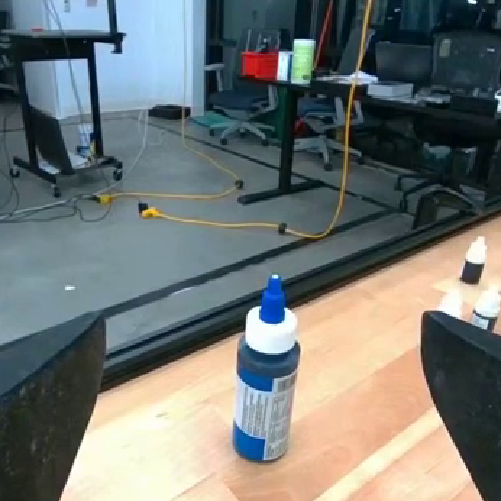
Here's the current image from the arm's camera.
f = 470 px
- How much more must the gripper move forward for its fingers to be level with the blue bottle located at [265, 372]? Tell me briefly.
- It's 115 mm.
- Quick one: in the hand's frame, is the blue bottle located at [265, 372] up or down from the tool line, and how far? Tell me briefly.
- Estimate: 88 mm down.
